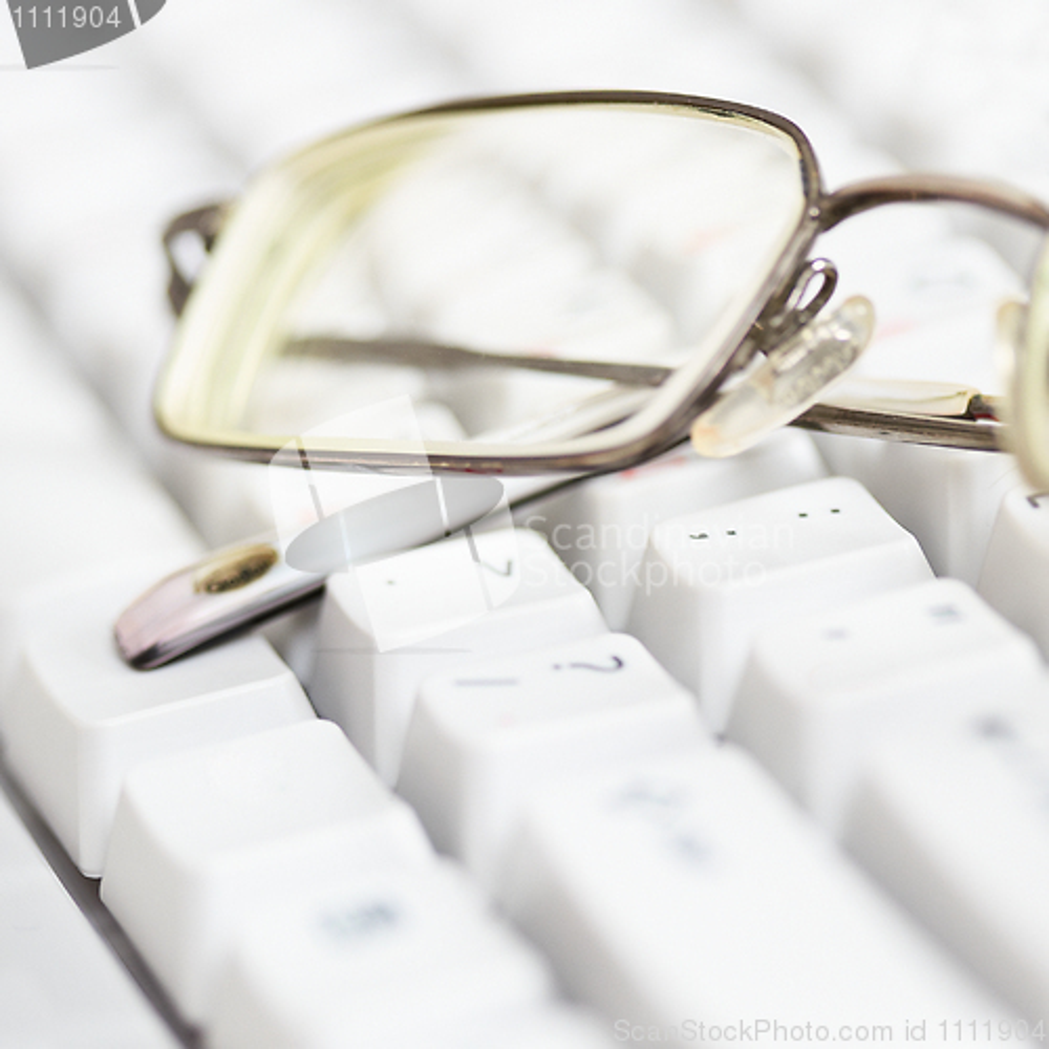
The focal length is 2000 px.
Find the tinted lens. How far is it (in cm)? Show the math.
Location: (483, 273)
Edges: (181, 349), (804, 198)
Span in pixels = sqrt((804 - 181)^2 + (349 - 198)^2) = 641 px
True span: about 4.7 cm
Depth = focal length * true span / span in pixels = 2000 * 4.7 / 641 = 14.7 cm
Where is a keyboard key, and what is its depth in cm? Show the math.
Location: (716, 907)
Edges: (515, 840), (997, 1012)
Span in pixels = sqrt((997 - 515)^2 + (1012 - 840)^2) = 512 px
True span: about 2.5 cm
Depth = focal length * true span / span in pixels = 2000 * 2.5 / 512 = 9.8 cm
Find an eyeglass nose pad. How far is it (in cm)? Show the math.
Location: (785, 380)
Edges: (699, 452), (873, 309)
Span in pixels = sqrt((873 - 699)^2 + (452 - 309)^2) = 225 px
True span: about 1.3 cm
Depth = focal length * true span / span in pixels = 2000 * 1.3 / 225 = 11.6 cm
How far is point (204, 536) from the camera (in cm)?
13.2
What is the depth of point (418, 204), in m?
0.157
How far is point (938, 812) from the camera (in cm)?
10.1
